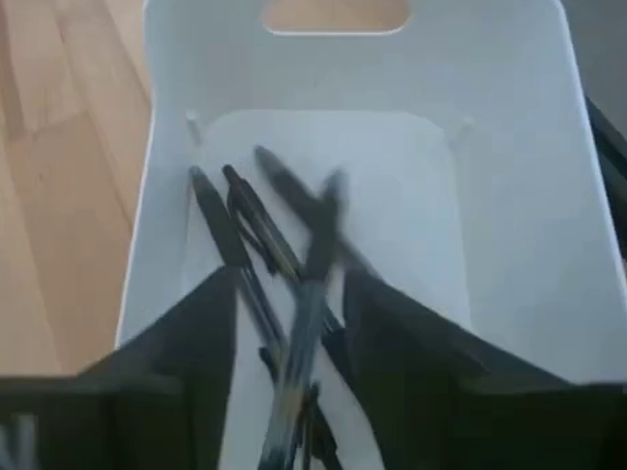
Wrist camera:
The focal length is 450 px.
The white bin seen at [525, 183], left or right of the fingertips, and how much?
(A) left by 86 millimeters
(B) right by 86 millimeters
B

To aim at the white bin seen at [525, 183], must I shift up or down in what my camera sees?
(A) down
(B) up
B

Report the distance the white bin seen at [525, 183] lies ahead of the fingertips along the gripper's heading.
(A) 7 millimeters
(B) 28 millimeters
(C) 14 millimeters
(D) 55 millimeters
D

